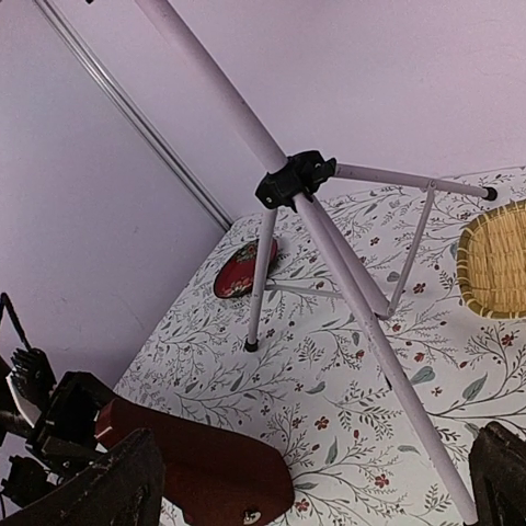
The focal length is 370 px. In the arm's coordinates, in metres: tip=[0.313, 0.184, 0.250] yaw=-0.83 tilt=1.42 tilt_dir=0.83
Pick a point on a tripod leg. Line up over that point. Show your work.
Tripod leg: pixel (359, 307)
Going straight down, the gripper lands: below the image
Error right in the image ≈ -0.013 m
Error up in the image ≈ 0.142 m
Image right, in the arm's axes = (cos(yaw), sin(yaw)) = (cos(-0.83), sin(-0.83)) = (0.675, -0.738)
Image up, in the arm's axes = (-sin(yaw), cos(yaw)) = (0.738, 0.675)
Move = error right × image right + error up × image up = -0.013 × (0.675, -0.738) + 0.142 × (0.738, 0.675) = (0.096, 0.105) m
New position = tip + move = (0.313, 0.184) + (0.096, 0.105) = (0.409, 0.289) m
Distance to move = √(0.096² + 0.105²) = 0.142 m
Lined up already (within 0.02 m)? 0.142 ≥ 0.02, so no
